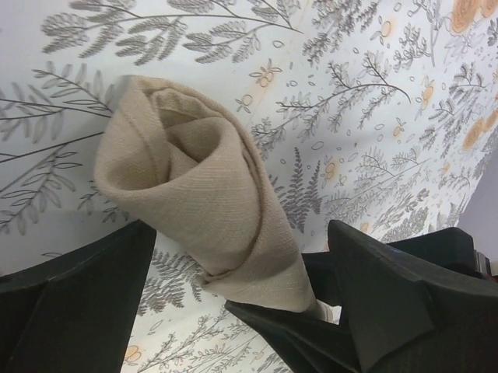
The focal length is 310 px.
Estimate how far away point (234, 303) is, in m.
0.18
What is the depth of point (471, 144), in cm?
36.8
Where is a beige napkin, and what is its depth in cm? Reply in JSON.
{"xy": [180, 165], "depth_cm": 12.3}
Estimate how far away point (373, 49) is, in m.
0.19
